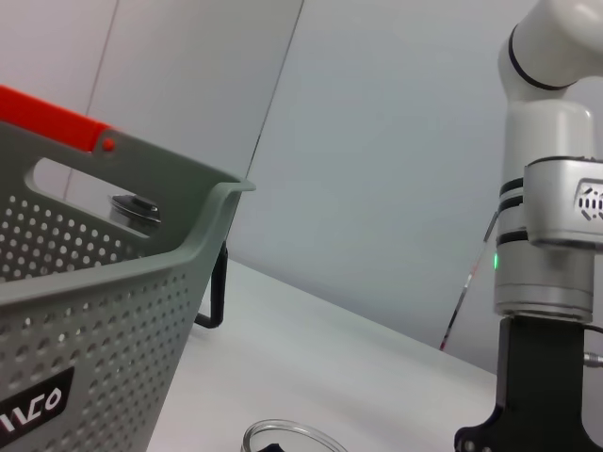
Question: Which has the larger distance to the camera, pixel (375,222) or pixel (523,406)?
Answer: pixel (375,222)

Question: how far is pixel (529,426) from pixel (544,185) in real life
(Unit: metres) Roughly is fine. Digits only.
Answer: 0.15

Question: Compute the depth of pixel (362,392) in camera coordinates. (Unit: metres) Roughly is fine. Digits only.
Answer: 0.59

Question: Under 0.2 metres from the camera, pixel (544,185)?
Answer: no

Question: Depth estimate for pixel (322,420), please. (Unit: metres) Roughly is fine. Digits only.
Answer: 0.50

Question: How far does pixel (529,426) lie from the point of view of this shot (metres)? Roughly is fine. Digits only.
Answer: 0.37

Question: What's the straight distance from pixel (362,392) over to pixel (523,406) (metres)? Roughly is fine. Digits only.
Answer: 0.24

